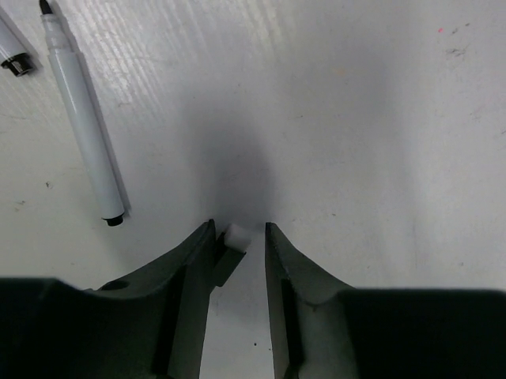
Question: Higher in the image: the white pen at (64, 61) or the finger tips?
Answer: the white pen at (64, 61)

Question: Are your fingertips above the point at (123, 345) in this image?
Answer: yes

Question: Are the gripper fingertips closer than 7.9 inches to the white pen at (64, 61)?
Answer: yes

